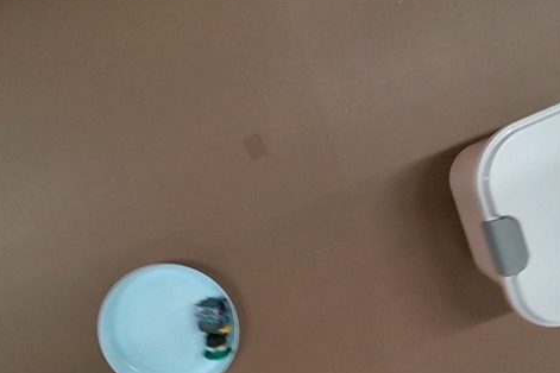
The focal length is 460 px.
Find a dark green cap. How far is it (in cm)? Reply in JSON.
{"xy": [216, 354], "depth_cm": 61.6}
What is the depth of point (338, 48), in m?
0.592
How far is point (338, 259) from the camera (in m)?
0.636
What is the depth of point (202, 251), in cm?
62.1
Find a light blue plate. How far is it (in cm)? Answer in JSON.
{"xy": [148, 327], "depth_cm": 63.1}
